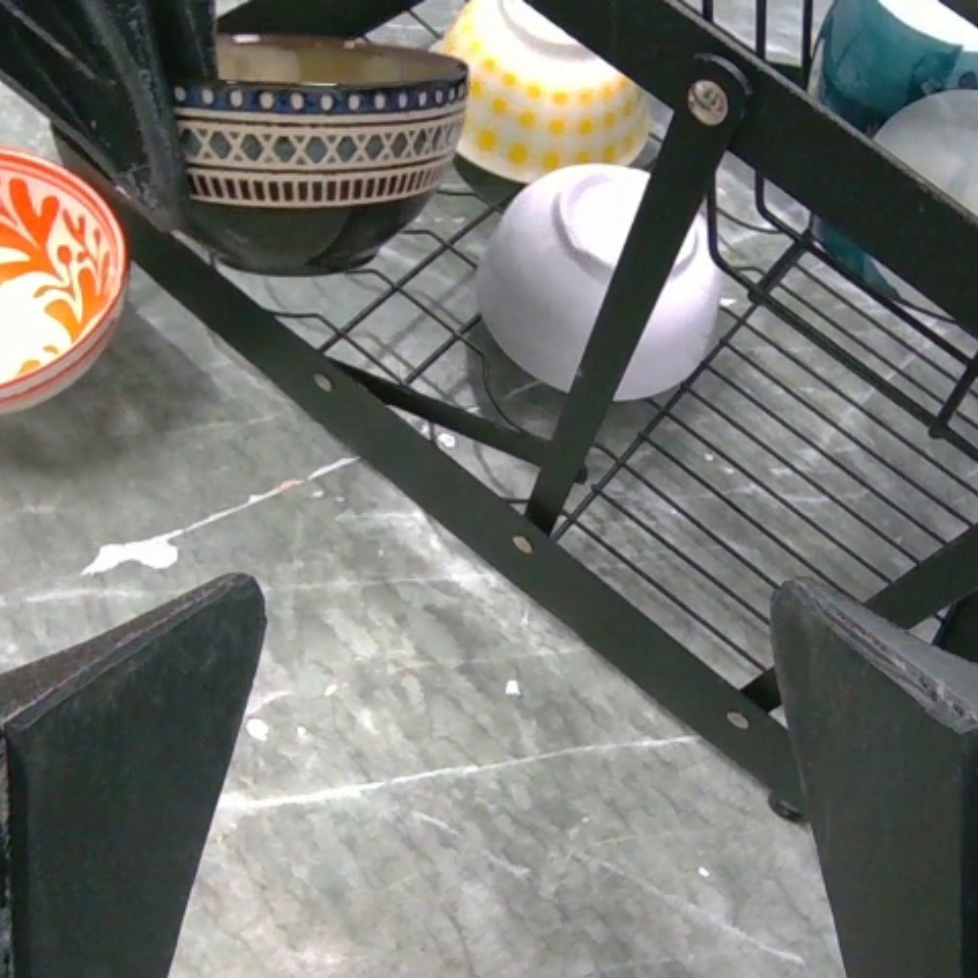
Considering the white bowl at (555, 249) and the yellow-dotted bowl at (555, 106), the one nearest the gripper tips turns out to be the white bowl.
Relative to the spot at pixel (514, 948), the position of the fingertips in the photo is higher.
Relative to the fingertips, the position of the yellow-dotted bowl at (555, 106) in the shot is higher.
